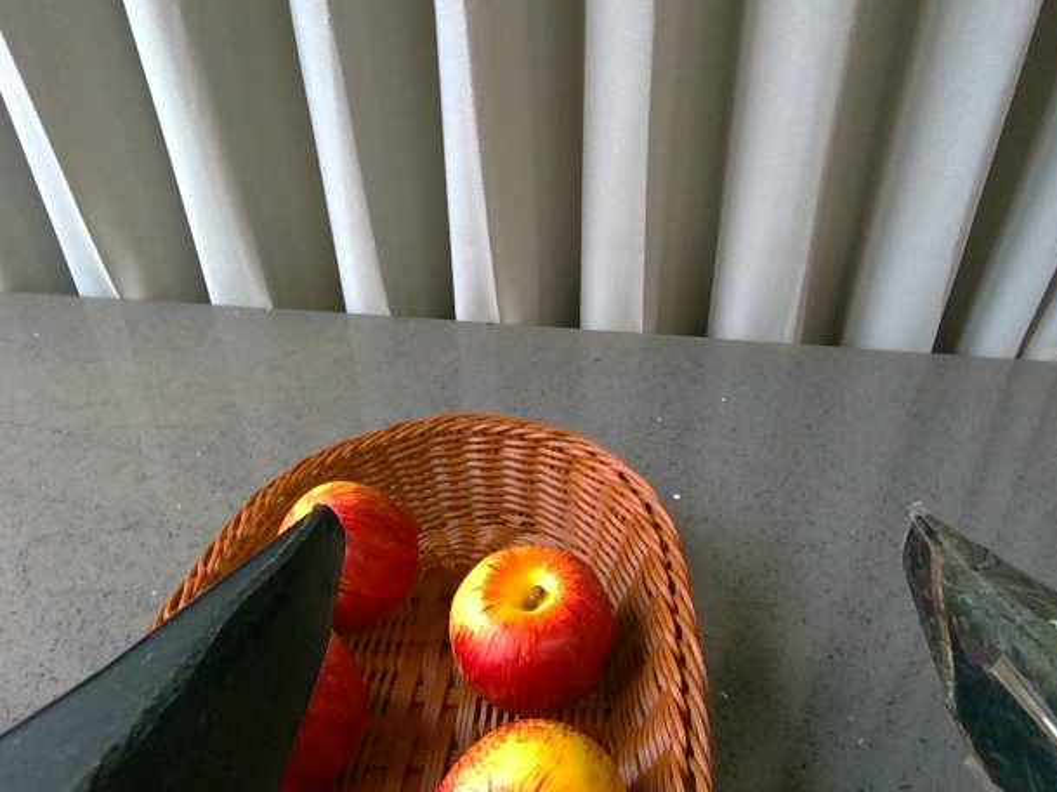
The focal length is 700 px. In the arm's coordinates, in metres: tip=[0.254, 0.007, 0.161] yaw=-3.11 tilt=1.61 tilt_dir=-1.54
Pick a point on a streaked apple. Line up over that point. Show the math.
Streaked apple: at (530, 756)
Going straight down, the gripper lands: below the image
Gap right in the image ≈ -0.014 m
Gap up in the image ≈ 0.064 m
Image right, in the arm's axes = (cos(yaw), sin(yaw)) = (cos(-3.11), sin(-3.11)) = (-1.000, -0.032)
Image up, in the arm's axes = (-sin(yaw), cos(yaw)) = (0.032, -1.000)
Move = gap right × image right + gap up × image up = -0.014 × (-1.000, -0.032) + 0.064 × (0.032, -1.000) = (0.016, -0.064) m
Target = tip + move = (0.254, 0.007) + (0.016, -0.064) = (0.270, -0.057) m
Length of the move = √(0.016² + (-0.064)²) = 0.066 m
Lined up already (within 0.02 m)? 0.066 ≥ 0.02, so no
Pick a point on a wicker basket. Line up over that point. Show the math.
Wicker basket: at (488, 483)
Going straight down, the gripper lands: below the image
Gap right in the image ≈ -0.046 m
Gap up in the image ≈ 0.277 m
Image right, in the arm's axes = (cos(yaw), sin(yaw)) = (cos(-3.11), sin(-3.11)) = (-1.000, -0.032)
Image up, in the arm's axes = (-sin(yaw), cos(yaw)) = (0.032, -1.000)
Move = gap right × image right + gap up × image up = -0.046 × (-1.000, -0.032) + 0.277 × (0.032, -1.000) = (0.055, -0.276) m
Target = tip + move = (0.254, 0.007) + (0.055, -0.276) = (0.309, -0.269) m
Length of the move = √(0.055² + (-0.276)²) = 0.281 m
Lined up already (within 0.02 m)? 0.281 ≥ 0.02, so no
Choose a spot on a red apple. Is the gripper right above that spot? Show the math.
Red apple: at (530, 622)
Going straight down, the gripper lands: below the image
Gap right in the image ≈ -0.016 m
Gap up in the image ≈ 0.129 m
Image right, in the arm's axes = (cos(yaw), sin(yaw)) = (cos(-3.11), sin(-3.11)) = (-1.000, -0.032)
Image up, in the arm's axes = (-sin(yaw), cos(yaw)) = (0.032, -1.000)
Move = gap right × image right + gap up × image up = -0.016 × (-1.000, -0.032) + 0.129 × (0.032, -1.000) = (0.020, -0.128) m
Target = tip + move = (0.254, 0.007) + (0.020, -0.128) = (0.274, -0.121) m
Length of the move = √(0.020² + (-0.128)²) = 0.130 m
Lined up (within 0.02 m)? 0.130 ≥ 0.02, so no
